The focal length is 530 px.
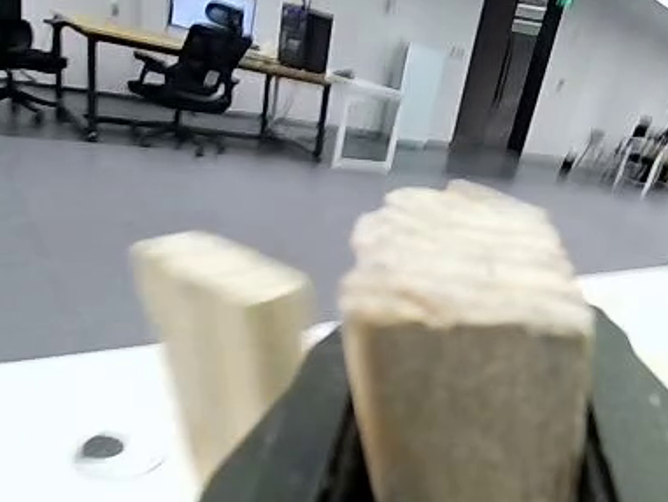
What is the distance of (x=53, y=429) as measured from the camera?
0.41 metres

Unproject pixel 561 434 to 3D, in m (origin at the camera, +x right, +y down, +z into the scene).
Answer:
(0.025, 0.020, 0.053)

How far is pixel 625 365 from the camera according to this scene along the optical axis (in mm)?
60

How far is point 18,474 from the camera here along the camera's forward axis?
37.0 cm

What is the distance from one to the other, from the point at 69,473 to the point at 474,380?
15.60 inches

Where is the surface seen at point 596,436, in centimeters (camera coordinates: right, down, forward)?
(2.8, 2.0, 5.2)

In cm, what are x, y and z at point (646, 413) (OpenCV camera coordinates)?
(3.5, 1.8, 5.4)

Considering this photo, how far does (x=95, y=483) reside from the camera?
37.2 cm

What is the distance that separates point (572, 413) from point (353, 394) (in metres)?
0.02

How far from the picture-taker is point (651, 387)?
5.7 centimetres

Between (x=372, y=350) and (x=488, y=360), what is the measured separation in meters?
0.01

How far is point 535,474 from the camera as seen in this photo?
0.06 meters

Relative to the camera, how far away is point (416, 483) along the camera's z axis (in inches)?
2.31

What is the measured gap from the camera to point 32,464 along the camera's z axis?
379 mm

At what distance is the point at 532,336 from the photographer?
52mm
